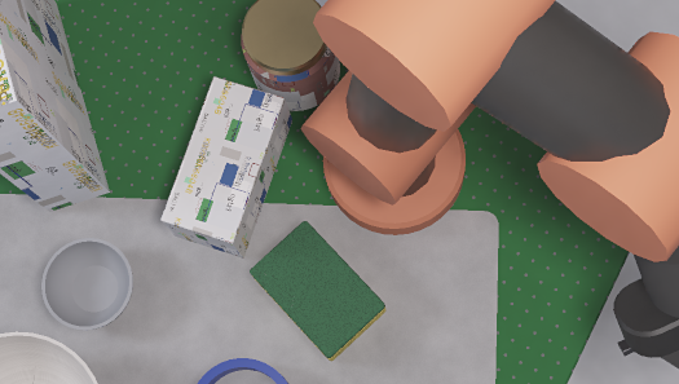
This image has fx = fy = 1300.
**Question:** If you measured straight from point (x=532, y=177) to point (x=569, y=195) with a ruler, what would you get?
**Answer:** approx 35.3 centimetres

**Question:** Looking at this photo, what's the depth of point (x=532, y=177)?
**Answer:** About 115.7 centimetres from the camera.

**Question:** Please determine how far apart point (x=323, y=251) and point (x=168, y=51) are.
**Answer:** Approximately 24.9 centimetres.

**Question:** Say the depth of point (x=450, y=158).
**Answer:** Looks like 112.9 centimetres.

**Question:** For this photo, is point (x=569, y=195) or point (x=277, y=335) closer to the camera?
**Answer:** Point (x=569, y=195) sits closer.

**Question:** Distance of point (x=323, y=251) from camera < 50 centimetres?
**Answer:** No

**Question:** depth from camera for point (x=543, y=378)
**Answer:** I'd say 111.6 centimetres.

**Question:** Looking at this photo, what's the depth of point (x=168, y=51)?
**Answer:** 120.7 centimetres, roughly.

